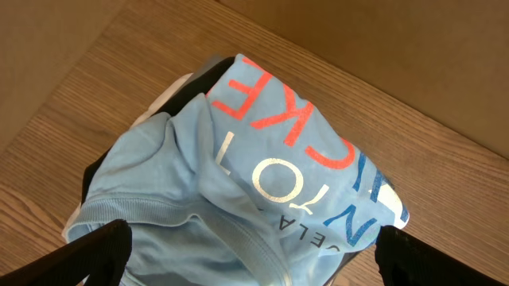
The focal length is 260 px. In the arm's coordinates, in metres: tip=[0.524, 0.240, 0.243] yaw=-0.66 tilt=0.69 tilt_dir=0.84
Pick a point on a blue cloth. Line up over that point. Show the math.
Blue cloth: pixel (250, 197)
Going straight down, the gripper lands at: (245, 220)
Offset right in the image: about 0.003 m
Offset up in the image: about 0.016 m
Image right, in the arm's axes = (cos(yaw), sin(yaw)) = (cos(-0.66), sin(-0.66)) = (0.790, -0.613)
Image up, in the arm's axes = (-sin(yaw), cos(yaw)) = (0.613, 0.790)
Move = offset right * image right + offset up * image up = 0.003 * (0.790, -0.613) + 0.016 * (0.613, 0.790) = (0.012, 0.011) m
New position = tip + move = (0.524, 0.240) + (0.012, 0.011) = (0.536, 0.251) m
Distance to move = sqrt(0.012^2 + 0.011^2) = 0.016 m
Already lined up (within 0.02 m)? 0.016 < 0.02, so yes
